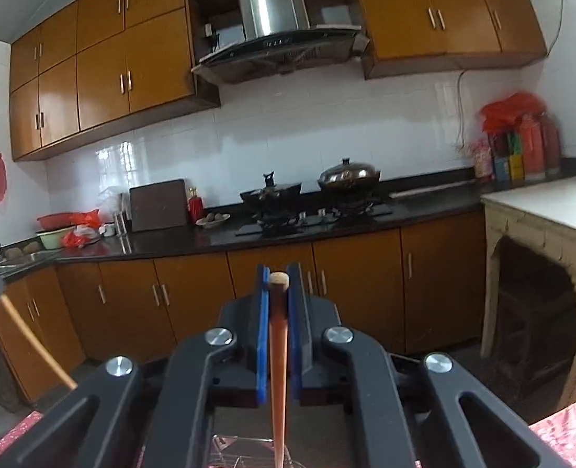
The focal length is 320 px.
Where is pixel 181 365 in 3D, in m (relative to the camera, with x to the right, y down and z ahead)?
(-0.025, 0.032, 0.070)

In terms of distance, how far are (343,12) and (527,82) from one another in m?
1.286

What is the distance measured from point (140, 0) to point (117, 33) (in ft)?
0.785

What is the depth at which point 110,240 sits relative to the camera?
1839mm

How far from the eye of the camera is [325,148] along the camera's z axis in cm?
178.4

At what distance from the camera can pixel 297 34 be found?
1.248 metres

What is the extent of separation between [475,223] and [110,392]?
1.461m

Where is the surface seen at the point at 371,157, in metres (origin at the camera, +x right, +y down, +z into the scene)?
(0.483, -0.429, 1.764)

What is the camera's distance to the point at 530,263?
1.176m

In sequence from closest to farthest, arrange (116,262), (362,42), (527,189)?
(527,189), (362,42), (116,262)

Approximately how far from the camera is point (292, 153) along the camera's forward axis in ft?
5.947

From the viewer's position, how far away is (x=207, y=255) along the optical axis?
55.26 inches

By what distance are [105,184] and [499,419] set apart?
2.402 meters

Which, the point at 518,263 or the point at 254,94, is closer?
the point at 518,263

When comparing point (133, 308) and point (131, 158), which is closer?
point (133, 308)

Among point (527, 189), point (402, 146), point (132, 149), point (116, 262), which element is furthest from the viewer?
point (132, 149)

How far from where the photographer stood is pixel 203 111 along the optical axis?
1.820 metres

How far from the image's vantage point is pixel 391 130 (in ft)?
5.637

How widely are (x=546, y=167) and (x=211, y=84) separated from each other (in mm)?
1963

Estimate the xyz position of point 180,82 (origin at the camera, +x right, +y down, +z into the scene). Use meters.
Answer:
(-0.542, -0.754, 1.425)

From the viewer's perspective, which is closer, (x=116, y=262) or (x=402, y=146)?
(x=116, y=262)

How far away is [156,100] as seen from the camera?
1.461 m

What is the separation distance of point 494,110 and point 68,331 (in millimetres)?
2897
